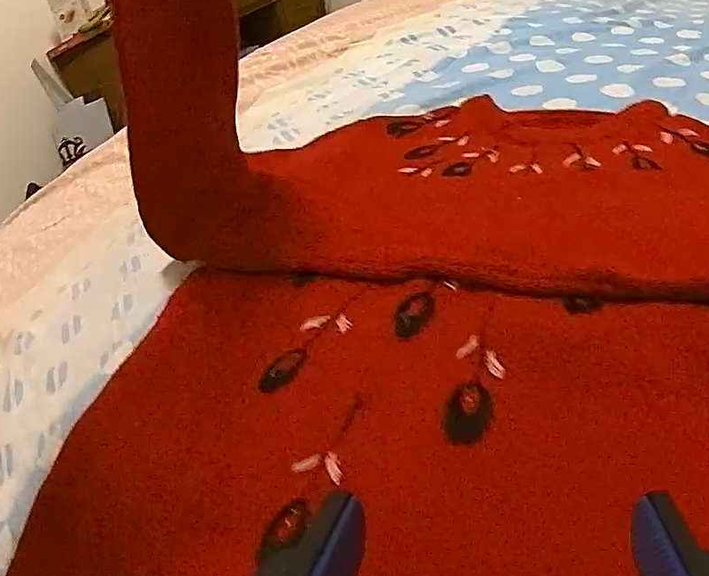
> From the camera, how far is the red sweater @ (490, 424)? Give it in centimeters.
About 19 centimeters
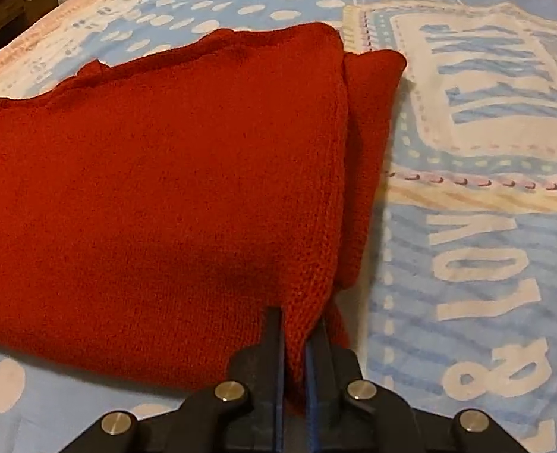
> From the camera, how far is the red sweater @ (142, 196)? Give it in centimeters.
About 16 centimeters
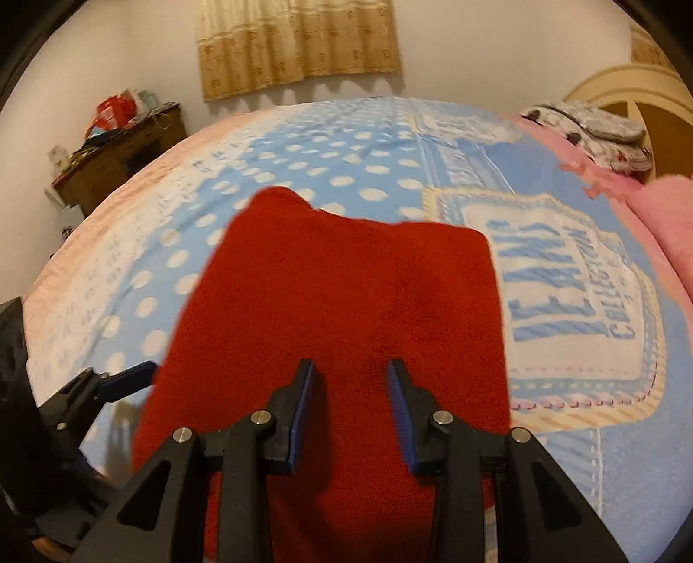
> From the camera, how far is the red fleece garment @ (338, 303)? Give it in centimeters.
About 15 centimeters
